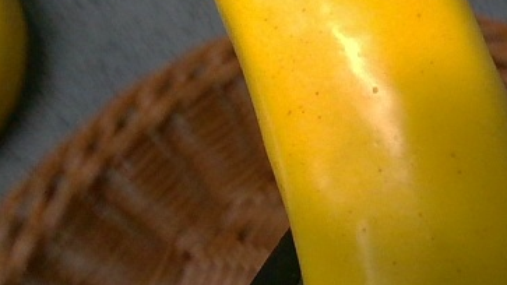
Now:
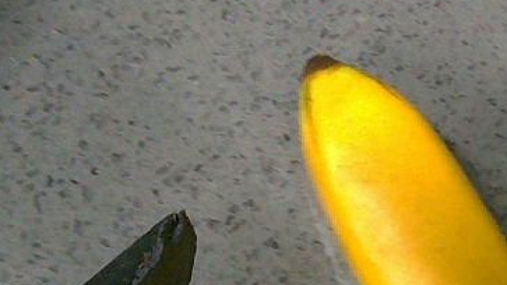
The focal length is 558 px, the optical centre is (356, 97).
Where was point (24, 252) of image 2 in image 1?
out of view
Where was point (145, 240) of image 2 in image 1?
on the gripper
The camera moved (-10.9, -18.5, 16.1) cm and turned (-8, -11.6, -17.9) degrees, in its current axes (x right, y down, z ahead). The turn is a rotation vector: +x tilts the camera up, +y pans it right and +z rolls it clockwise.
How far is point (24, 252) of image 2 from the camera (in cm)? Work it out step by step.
In image 1: out of view, so can't triangulate
Estimated depth ≈ 14.0 cm
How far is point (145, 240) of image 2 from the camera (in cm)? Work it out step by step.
In image 1: it moves with the camera, so can't triangulate
Estimated depth ≈ 8.7 cm
